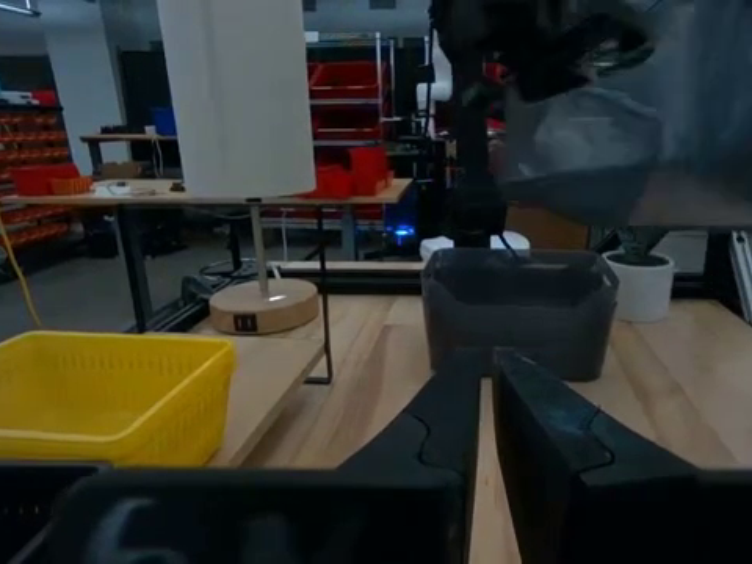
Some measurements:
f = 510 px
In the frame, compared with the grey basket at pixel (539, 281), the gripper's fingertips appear lower.
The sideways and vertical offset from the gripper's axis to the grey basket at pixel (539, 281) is 79 millimeters right and 110 millimeters down.
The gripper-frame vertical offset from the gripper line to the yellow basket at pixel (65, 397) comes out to 136 millimeters down.
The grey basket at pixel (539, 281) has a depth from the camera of 501 millimeters.
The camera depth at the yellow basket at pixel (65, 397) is 349 millimeters.
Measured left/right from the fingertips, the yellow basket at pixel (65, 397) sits 277 millimeters left.
